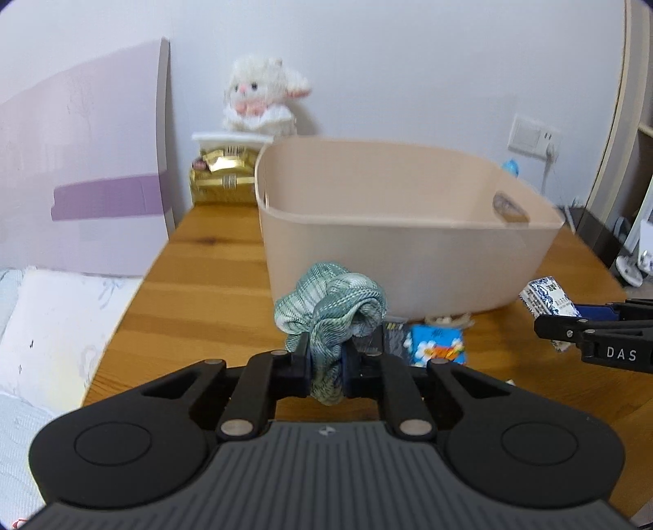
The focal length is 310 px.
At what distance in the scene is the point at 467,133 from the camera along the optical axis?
0.61 metres

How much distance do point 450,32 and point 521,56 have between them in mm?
194

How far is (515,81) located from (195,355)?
808 mm

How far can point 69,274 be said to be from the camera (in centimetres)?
63.8

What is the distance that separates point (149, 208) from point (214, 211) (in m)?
0.26

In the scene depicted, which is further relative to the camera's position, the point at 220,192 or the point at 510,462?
the point at 220,192

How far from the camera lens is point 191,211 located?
1.430 feet

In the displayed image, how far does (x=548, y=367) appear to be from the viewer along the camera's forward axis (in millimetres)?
243

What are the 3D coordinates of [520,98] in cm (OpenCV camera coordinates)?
(46.2, -40.7, 54.2)

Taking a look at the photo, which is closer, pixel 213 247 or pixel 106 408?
pixel 106 408

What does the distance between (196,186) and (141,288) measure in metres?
0.20

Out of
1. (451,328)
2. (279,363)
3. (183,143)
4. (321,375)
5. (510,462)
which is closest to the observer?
(510,462)

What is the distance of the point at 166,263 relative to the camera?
1.100ft

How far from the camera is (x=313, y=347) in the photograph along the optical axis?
124mm

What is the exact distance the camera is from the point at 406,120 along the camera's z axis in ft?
1.96

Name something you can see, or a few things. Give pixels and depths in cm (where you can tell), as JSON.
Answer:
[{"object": "wooden table", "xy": [196, 261], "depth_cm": 34.3}, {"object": "crumpled green checked cloth", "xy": [332, 310], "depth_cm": 12.5}, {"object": "beige plastic basket", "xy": [408, 228], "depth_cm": 19.7}, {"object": "white plush toy", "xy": [261, 98], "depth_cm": 46.2}, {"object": "bed", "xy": [41, 326]}, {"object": "gold box", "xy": [223, 175], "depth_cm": 42.9}]

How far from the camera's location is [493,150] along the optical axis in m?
0.63

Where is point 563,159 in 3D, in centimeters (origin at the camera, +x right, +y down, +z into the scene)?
(66.5, -30.6, 62.9)
